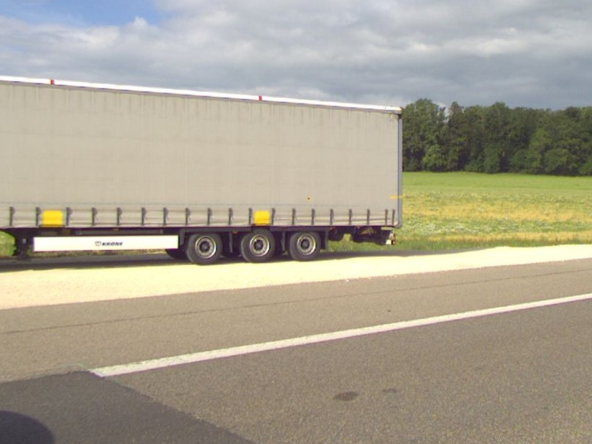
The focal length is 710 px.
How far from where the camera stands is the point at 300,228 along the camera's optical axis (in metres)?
18.4

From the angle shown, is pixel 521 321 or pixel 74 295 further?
pixel 74 295

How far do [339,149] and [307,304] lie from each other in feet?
29.5

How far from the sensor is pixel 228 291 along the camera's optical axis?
11.9 m

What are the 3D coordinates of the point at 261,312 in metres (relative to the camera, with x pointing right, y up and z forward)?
(-0.46, -1.17, 9.65)

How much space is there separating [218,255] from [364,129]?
5.53m

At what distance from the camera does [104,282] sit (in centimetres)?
1337

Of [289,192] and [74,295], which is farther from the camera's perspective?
[289,192]

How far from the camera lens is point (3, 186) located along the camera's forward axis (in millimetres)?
15547

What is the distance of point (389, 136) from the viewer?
19.3 metres

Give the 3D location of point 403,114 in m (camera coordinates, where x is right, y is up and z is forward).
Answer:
(2.92, 2.81, 19.25)

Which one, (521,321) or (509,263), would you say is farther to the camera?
(509,263)

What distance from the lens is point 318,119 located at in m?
18.4

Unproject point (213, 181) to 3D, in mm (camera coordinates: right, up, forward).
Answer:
(-2003, 944, 17232)

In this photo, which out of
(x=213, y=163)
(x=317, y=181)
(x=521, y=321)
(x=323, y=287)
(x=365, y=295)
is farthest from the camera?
(x=317, y=181)

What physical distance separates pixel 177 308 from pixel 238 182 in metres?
7.92

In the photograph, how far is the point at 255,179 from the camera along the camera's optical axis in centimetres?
1771

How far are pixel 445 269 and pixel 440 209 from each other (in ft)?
185

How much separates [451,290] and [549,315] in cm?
270

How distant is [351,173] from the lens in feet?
61.9

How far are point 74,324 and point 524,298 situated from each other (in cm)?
675

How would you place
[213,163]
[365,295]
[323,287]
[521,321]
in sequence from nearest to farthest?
[521,321] → [365,295] → [323,287] → [213,163]

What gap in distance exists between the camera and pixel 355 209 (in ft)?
62.1
